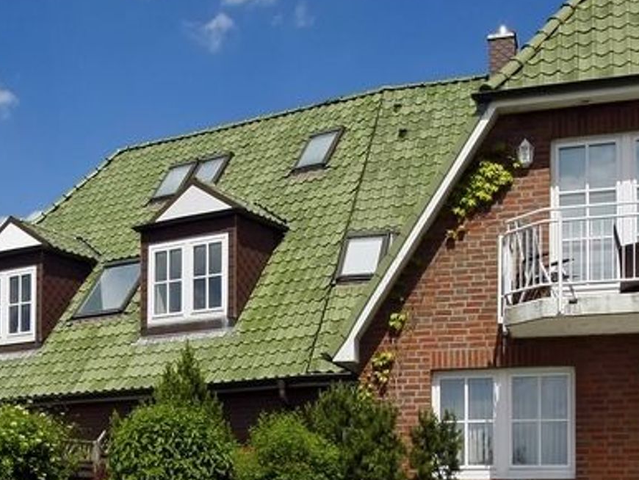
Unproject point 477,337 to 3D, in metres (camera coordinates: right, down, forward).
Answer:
(2.17, 1.35, 18.02)

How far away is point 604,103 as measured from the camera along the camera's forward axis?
58.2 ft

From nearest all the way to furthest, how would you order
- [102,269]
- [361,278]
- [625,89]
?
[625,89]
[361,278]
[102,269]

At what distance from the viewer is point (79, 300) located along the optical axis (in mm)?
24906

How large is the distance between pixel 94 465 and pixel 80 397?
1.18 meters

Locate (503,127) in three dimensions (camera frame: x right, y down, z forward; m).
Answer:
(2.54, -1.55, 18.31)

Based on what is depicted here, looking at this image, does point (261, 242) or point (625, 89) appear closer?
point (625, 89)

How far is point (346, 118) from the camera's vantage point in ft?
81.8

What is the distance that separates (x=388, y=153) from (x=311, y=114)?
128 inches

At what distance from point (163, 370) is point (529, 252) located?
671cm

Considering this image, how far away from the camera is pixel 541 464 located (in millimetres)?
17634

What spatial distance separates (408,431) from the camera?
1804 centimetres

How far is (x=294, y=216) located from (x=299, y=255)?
131 centimetres

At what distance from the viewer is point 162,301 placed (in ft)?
74.6

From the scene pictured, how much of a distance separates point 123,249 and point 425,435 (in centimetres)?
977

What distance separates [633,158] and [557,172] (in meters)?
1.02

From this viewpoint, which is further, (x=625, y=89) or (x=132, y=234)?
(x=132, y=234)

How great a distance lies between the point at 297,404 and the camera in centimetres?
1985

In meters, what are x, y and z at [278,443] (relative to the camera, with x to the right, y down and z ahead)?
(-0.52, 2.60, 16.64)

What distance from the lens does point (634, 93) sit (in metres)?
17.4

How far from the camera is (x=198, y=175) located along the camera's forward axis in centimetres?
2597

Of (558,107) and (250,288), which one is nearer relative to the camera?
(558,107)

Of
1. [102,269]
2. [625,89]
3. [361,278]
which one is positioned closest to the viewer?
[625,89]
